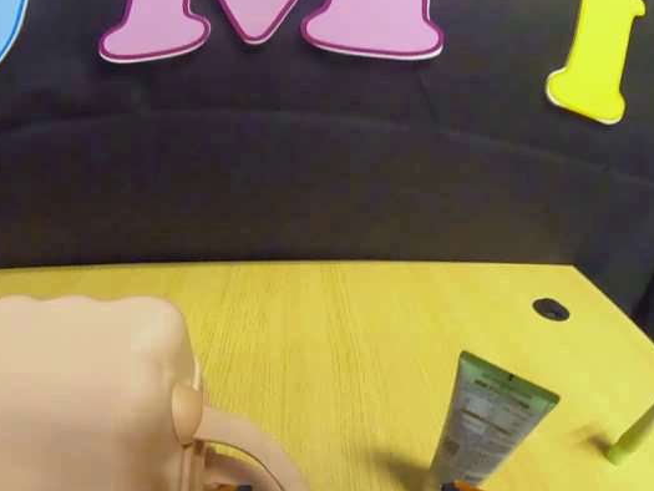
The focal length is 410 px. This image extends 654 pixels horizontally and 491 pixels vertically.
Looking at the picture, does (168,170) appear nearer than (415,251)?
Yes

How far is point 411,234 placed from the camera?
1.787 feet

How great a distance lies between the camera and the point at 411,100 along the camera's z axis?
1.398 ft

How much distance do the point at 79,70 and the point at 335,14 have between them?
28.3 centimetres

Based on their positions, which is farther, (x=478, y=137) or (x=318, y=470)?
(x=478, y=137)

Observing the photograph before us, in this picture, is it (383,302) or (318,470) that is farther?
(383,302)

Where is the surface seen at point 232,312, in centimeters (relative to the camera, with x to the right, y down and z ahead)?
(-11.4, 8.8, 46.0)

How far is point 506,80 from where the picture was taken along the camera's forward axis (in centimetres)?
41.4

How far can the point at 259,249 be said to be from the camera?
546mm

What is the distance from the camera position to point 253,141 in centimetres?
44.2

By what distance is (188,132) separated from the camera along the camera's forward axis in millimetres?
423

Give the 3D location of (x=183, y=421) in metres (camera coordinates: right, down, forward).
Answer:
(-0.068, 0.089, 0.158)

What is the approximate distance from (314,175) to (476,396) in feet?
1.182

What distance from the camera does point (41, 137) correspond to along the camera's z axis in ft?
1.256

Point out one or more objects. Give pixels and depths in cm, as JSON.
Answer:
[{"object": "tabletop", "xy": [350, 378], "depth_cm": 36.5}, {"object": "tube", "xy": [488, 428], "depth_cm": 17.9}]

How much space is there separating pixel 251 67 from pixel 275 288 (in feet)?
1.012

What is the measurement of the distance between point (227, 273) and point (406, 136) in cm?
31.2

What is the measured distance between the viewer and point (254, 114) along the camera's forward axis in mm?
420
